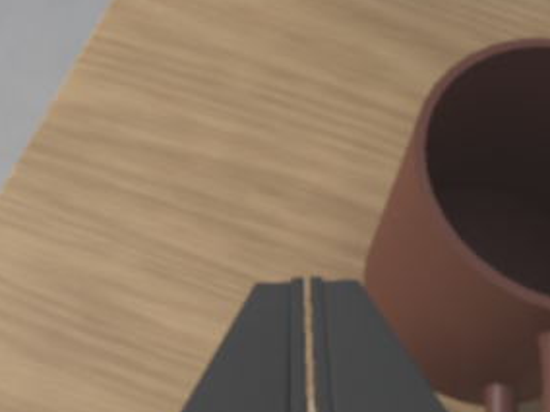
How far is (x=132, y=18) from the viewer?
13.41 inches

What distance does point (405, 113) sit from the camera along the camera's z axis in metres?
0.327

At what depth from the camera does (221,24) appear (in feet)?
1.122

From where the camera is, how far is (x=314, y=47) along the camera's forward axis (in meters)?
0.339

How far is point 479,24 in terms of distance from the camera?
1.147 ft

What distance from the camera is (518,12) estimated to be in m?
0.354

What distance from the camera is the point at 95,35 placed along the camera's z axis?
0.336 metres

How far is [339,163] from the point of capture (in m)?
0.315
